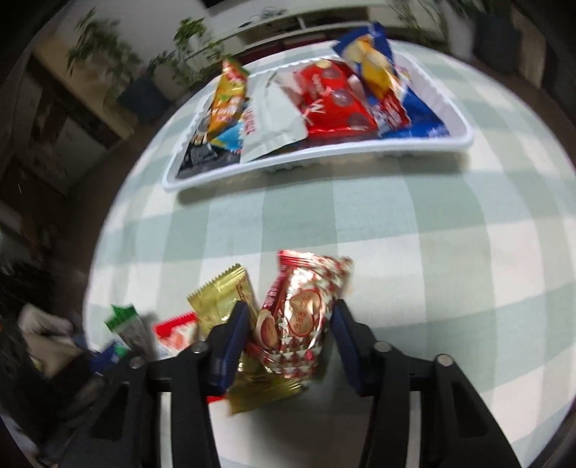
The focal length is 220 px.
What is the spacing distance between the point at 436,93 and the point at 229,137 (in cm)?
19.7

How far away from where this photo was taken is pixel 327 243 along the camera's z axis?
0.14 m

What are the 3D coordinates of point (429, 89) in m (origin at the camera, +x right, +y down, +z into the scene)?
(0.134, -0.152, 0.135)

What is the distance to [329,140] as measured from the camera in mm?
152

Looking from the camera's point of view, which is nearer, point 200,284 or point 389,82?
point 389,82

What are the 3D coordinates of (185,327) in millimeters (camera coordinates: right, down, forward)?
(-78, 59, 146)

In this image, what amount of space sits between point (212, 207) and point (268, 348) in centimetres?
13.6

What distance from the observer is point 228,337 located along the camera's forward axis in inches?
3.46

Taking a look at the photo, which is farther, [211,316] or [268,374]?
[211,316]

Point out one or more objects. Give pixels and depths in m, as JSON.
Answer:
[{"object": "red foil packet", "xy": [301, 320], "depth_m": 0.113}]

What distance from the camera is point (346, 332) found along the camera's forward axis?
0.09 meters

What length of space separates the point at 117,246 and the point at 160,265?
122mm

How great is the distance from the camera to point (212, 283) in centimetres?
15.6

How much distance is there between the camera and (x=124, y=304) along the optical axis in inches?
7.71

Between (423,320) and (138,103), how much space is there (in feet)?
8.50

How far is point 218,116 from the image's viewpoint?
18.4 centimetres

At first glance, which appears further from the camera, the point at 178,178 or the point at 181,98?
the point at 181,98

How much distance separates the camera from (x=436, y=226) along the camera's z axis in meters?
0.12
